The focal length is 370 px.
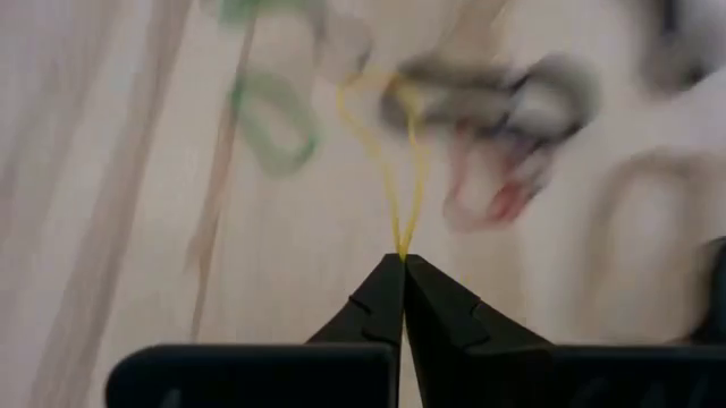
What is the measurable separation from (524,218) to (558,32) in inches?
7.14

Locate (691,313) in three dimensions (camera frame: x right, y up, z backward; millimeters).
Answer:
(198, -65, -220)

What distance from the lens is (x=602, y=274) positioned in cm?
24.0

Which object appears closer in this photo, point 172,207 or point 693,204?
point 172,207

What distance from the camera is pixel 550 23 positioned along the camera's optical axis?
0.317m

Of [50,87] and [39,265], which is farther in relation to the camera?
[50,87]

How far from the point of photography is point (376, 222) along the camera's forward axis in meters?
0.235

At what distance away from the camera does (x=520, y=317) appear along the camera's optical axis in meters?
0.224

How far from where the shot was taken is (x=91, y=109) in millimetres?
239

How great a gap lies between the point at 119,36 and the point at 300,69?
0.427 feet

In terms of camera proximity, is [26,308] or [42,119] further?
[42,119]

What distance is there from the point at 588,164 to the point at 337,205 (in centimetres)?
18.8

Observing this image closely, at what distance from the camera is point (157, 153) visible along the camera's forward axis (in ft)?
0.767

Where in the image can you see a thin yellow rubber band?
(386,149)

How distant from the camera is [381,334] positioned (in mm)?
61

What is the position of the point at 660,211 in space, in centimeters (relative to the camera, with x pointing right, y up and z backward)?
(21.4, -0.4, -26.2)

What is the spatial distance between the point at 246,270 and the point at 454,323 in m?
0.173

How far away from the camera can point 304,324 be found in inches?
8.21
